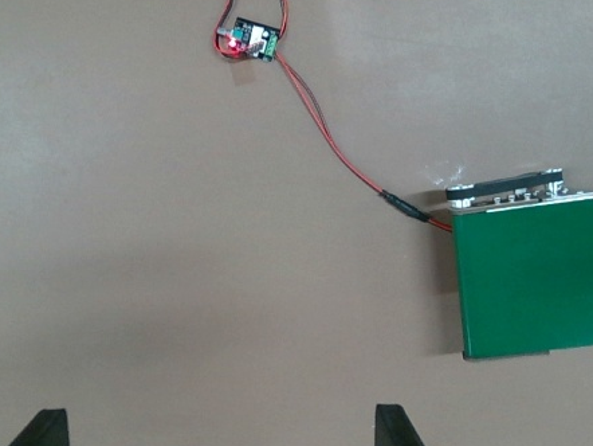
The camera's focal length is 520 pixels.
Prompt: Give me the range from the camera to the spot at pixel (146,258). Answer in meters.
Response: 0.594

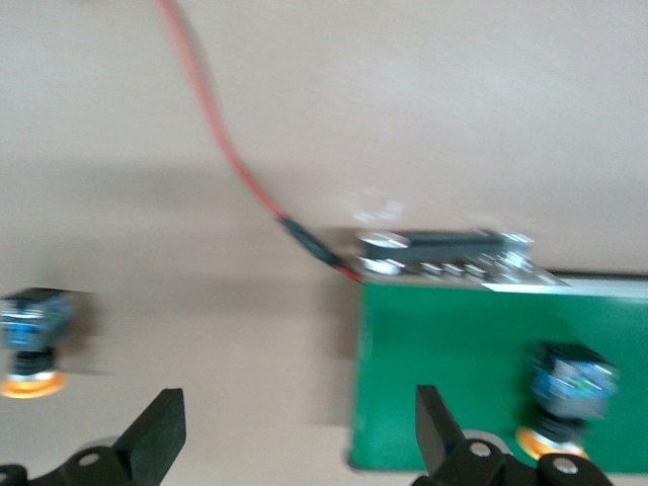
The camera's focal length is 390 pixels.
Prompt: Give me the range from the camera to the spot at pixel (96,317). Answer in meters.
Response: 0.324

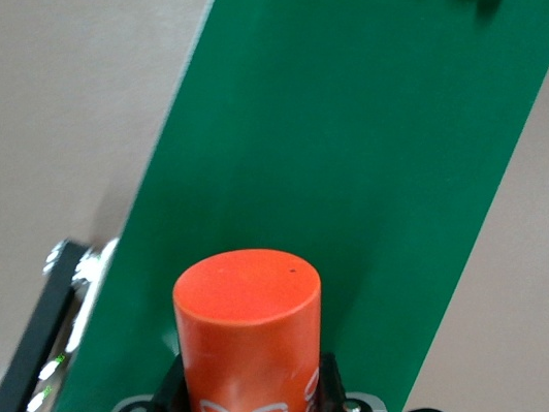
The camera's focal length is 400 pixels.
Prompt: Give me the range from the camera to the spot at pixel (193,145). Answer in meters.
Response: 0.160

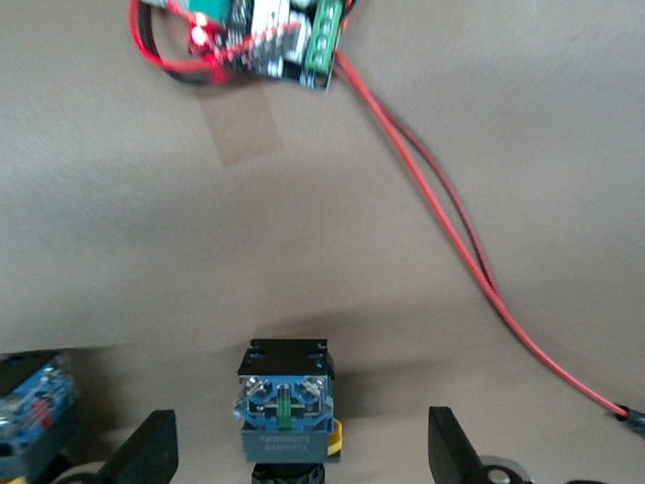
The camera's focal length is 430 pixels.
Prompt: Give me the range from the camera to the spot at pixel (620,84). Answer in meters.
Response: 0.152

